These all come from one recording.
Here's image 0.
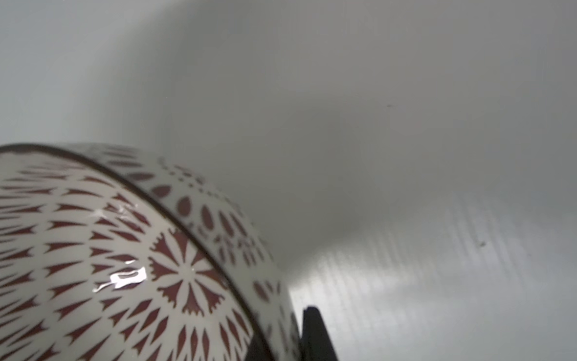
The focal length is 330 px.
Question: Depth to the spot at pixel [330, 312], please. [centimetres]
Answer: 15.2 centimetres

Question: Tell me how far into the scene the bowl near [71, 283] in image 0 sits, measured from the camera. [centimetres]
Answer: 12.9 centimetres

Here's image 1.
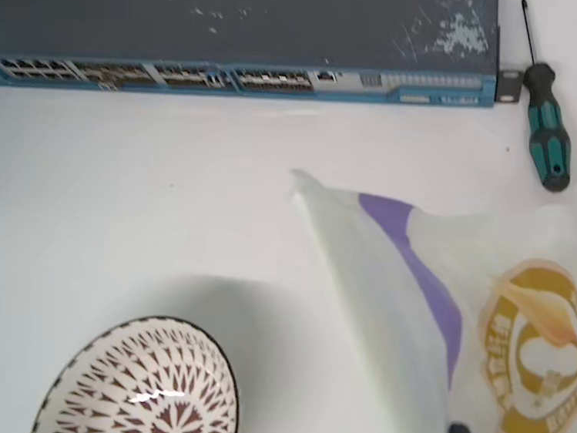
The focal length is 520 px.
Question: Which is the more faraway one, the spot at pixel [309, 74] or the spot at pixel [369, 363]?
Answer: The spot at pixel [309, 74]

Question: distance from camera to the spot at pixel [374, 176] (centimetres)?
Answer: 40.1 centimetres

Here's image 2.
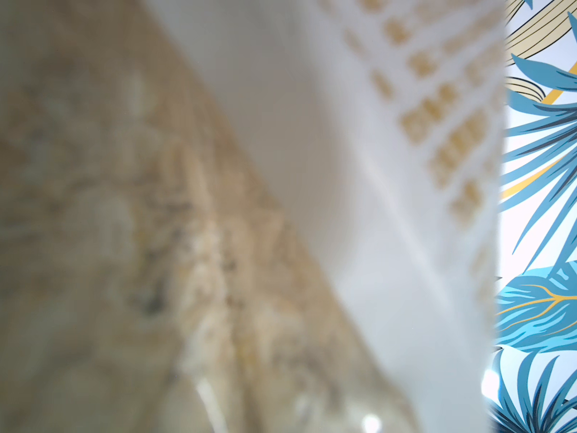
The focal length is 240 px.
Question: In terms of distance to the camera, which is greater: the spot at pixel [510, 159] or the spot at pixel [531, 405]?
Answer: The spot at pixel [531, 405]

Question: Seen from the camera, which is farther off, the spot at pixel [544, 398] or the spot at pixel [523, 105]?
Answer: The spot at pixel [544, 398]

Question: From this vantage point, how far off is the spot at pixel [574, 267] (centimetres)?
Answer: 46.7 centimetres

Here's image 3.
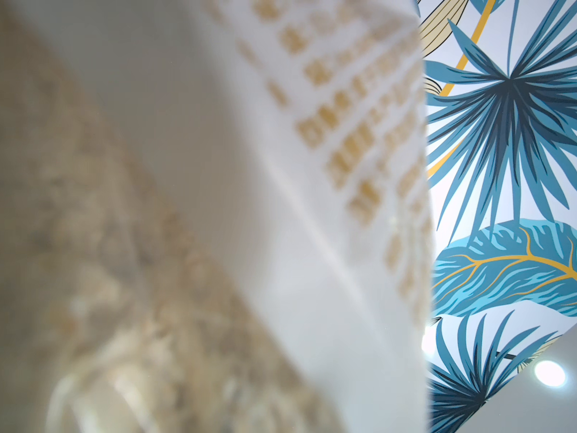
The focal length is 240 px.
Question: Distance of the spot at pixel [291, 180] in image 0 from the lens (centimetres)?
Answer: 14.5 centimetres

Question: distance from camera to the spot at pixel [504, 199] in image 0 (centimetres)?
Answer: 12.8 centimetres

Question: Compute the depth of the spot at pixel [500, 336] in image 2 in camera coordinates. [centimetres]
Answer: 54.1 centimetres

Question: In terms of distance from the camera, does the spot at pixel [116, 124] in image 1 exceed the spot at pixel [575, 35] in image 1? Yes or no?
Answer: Yes

